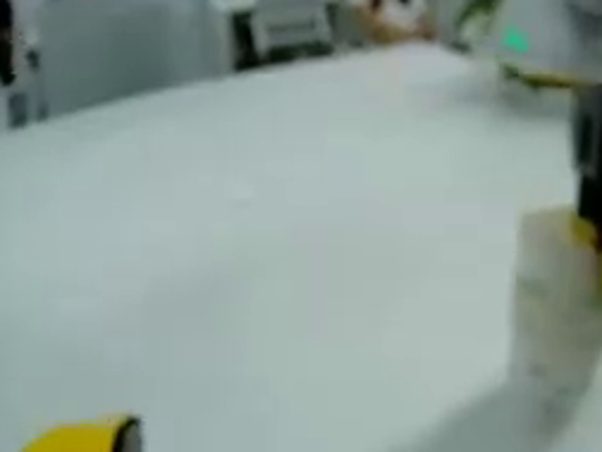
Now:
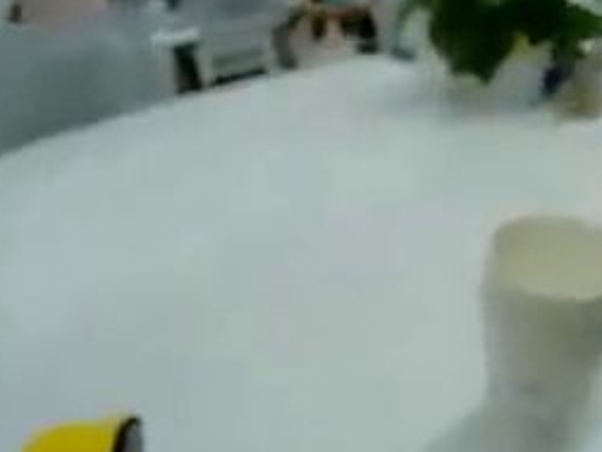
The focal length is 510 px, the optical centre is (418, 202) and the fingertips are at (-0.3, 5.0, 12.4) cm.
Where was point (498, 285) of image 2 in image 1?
[519, 271]
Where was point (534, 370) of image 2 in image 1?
[545, 354]
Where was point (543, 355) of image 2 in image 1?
[554, 340]
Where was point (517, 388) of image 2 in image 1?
[528, 370]
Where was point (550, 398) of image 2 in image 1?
[558, 381]
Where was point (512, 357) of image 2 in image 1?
[525, 340]
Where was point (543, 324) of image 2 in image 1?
[556, 309]
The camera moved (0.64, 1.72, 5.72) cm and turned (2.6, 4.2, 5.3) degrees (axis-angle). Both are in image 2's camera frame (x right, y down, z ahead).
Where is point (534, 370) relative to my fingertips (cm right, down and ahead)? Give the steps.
Match in image 1: (545, 354)
Lens distortion: too large to triangulate
Estimated depth: about 21.5 cm
Right of the camera: about 5.2 cm
Down from the camera: about 7.5 cm
From the fingertips = (right, down, depth) - fingertips = (5.2, 7.5, 21.5) - (-0.3, 5.0, 12.4) = (5.5, 2.5, 9.1) cm
Between the fingers? no
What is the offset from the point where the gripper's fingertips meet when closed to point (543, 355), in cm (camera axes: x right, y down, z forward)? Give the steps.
Match in image 1: (554, 340)
Lens distortion: too large to triangulate
Estimated depth: about 20.8 cm
Right of the camera: about 5.4 cm
Down from the camera: about 6.6 cm
From the fingertips = (right, down, depth) - fingertips = (5.4, 6.6, 20.8) - (-0.3, 5.0, 12.4) = (5.7, 1.6, 8.4) cm
Between the fingers? no
